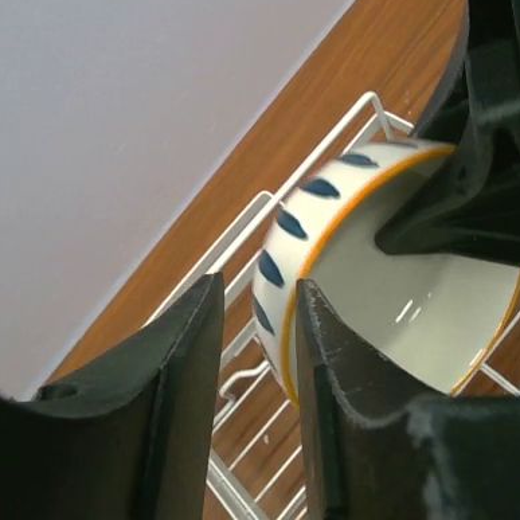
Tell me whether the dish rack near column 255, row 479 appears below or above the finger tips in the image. below
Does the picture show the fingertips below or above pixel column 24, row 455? above
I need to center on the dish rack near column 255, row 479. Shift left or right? left
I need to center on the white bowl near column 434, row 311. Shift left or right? right
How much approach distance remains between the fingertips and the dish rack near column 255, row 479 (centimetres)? 2.3 cm
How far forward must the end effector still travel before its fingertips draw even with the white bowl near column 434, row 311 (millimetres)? 36 mm
